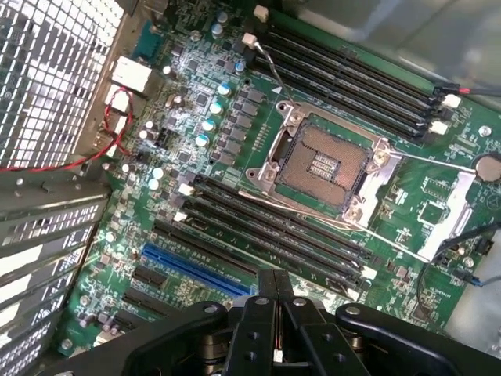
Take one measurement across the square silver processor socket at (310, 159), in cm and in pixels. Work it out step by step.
True span ≈ 8.3 cm
Edge pixels: (274, 142), (377, 190)
Span in the image = √((377 - 274)² + (190 - 142)²) = 114 px
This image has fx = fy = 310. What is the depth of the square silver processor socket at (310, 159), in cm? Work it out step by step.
Depth = focal length × true span / span in the image = 310 × 8.3 / 114 = 22.6 cm
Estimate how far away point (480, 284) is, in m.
0.213
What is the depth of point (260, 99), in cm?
22.5
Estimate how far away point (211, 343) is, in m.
0.098
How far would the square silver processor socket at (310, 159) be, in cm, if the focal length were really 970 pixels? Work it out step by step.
Depth = focal length × true span / span in the image = 970 × 8.3 / 114 = 70.6 cm
